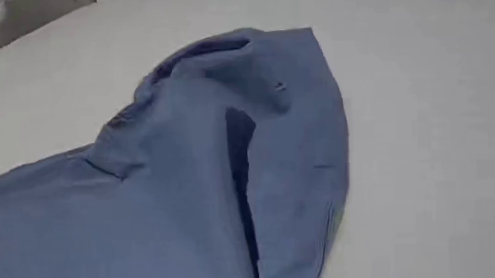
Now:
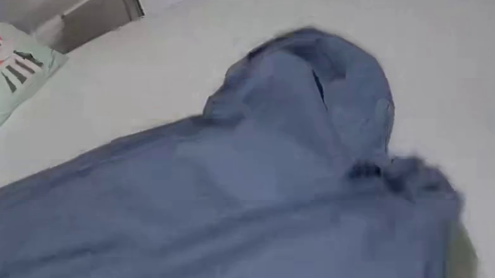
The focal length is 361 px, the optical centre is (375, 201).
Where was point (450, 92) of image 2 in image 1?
out of view
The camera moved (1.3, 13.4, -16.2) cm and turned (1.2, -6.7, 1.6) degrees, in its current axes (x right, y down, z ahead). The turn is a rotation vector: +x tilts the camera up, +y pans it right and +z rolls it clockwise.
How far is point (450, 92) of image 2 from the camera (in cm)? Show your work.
Match in image 1: out of view, so can't triangulate
Depth by eye ~ 29.7 cm
